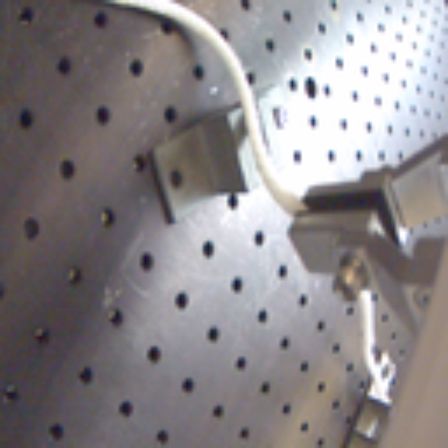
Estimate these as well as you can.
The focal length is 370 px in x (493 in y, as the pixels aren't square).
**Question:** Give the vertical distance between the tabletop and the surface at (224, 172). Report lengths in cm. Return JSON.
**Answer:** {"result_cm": 1.5}

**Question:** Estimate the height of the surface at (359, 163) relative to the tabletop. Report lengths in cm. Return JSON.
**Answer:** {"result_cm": 0.0}

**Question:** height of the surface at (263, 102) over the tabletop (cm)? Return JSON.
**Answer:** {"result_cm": 2.8}

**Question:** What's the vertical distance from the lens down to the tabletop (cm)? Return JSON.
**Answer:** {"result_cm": 16.0}

